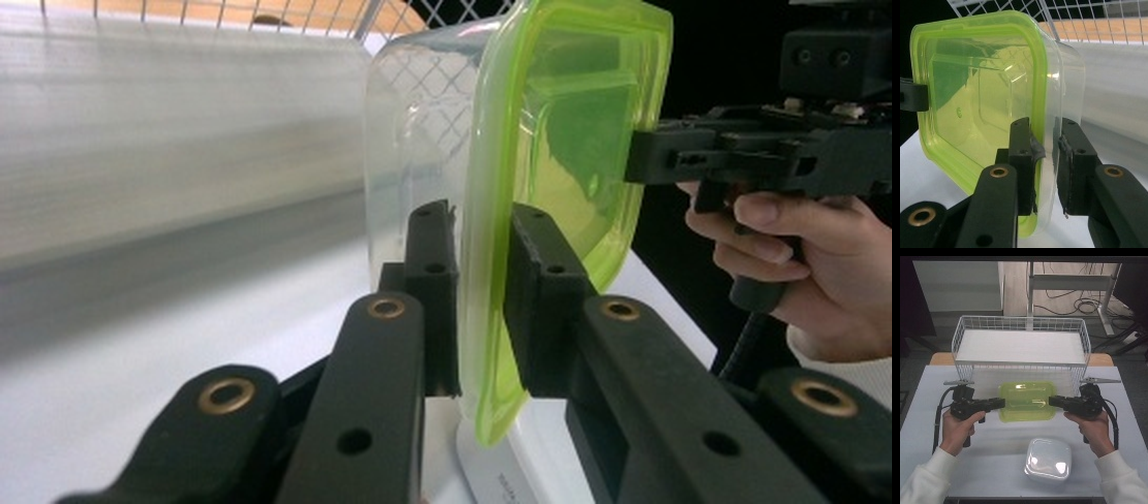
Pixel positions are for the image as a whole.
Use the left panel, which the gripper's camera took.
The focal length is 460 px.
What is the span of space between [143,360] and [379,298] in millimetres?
189

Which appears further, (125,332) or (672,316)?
(672,316)

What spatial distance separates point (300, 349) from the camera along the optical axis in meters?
0.255

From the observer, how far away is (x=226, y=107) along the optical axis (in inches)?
11.82

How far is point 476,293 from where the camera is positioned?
10.3 centimetres

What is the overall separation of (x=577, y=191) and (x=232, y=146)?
21.5cm

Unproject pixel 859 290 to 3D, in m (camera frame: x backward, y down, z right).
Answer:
(-0.230, 0.020, 0.210)

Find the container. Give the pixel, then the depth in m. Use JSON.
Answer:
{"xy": [547, 158], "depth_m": 0.189}

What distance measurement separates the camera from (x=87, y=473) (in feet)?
0.586

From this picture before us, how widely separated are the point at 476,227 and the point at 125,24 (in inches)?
12.57

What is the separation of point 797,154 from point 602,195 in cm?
7.9

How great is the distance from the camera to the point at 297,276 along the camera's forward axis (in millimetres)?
280

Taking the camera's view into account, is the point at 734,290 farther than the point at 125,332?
Yes

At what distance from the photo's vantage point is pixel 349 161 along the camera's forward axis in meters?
0.342

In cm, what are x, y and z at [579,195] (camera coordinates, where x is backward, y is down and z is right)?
(-20.3, -2.5, 5.9)

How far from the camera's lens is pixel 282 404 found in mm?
62

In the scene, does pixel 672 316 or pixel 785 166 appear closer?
pixel 785 166

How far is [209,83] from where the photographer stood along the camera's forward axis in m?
0.303
